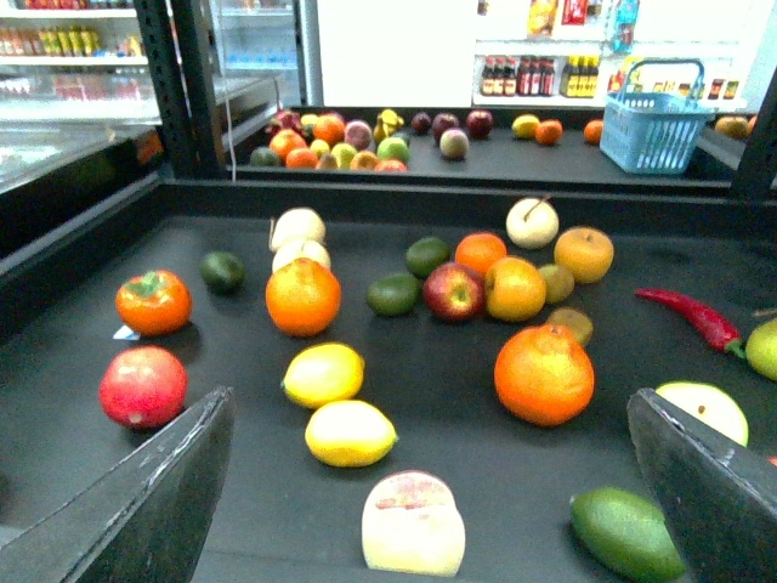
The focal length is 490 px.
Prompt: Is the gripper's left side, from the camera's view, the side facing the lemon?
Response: yes

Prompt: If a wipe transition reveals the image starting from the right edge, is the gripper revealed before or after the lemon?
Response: before

